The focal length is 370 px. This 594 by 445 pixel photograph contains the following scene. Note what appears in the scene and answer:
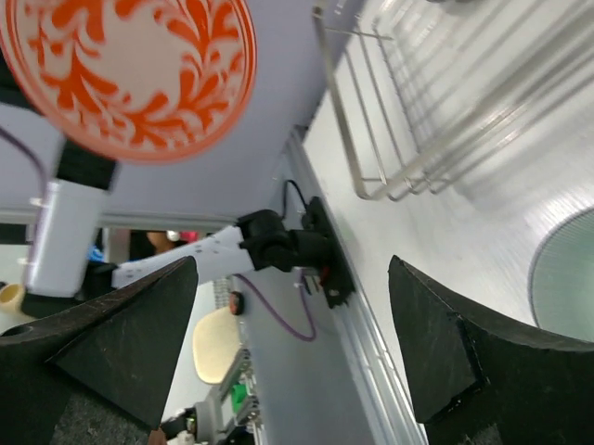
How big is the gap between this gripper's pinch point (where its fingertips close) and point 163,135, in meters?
0.113

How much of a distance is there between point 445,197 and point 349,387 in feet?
1.047

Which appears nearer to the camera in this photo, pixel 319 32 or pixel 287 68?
pixel 319 32

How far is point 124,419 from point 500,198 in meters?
0.350

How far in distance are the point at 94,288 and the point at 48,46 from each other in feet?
1.381

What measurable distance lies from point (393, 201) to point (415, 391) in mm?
388

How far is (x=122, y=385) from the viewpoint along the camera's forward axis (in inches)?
3.52

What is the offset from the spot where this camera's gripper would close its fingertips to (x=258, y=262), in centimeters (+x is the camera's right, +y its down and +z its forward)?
(-6.3, 4.4, 39.4)

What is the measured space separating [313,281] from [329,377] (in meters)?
0.163

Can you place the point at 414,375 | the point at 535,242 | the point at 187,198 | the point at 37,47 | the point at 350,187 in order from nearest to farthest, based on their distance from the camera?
the point at 414,375, the point at 37,47, the point at 535,242, the point at 350,187, the point at 187,198

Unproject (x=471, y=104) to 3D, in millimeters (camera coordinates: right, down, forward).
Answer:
(175, -122, 381)

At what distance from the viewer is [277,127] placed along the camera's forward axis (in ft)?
2.528

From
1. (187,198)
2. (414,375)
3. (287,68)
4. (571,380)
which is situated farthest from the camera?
(187,198)

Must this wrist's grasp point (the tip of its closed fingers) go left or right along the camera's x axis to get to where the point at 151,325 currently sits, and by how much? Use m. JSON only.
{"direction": "left", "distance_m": 0.039}

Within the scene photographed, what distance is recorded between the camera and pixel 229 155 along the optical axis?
795 millimetres

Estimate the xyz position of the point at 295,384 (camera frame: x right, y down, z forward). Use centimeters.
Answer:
(-1.7, 31.4, 69.9)

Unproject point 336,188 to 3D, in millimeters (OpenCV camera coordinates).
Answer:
(54, -54, 614)

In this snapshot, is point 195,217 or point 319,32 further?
point 195,217

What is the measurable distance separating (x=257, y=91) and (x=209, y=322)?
1157mm

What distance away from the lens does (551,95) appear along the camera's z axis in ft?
1.007

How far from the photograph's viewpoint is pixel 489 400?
0.218ft

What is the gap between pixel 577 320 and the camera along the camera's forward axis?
0.278 metres

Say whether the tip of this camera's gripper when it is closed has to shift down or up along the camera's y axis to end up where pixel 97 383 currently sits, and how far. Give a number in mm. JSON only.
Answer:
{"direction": "down", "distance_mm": 17}

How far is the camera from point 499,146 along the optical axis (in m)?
0.348

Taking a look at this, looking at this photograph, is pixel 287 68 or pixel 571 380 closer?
pixel 571 380

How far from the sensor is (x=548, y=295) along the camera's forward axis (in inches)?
11.75

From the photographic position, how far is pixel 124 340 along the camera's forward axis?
91mm
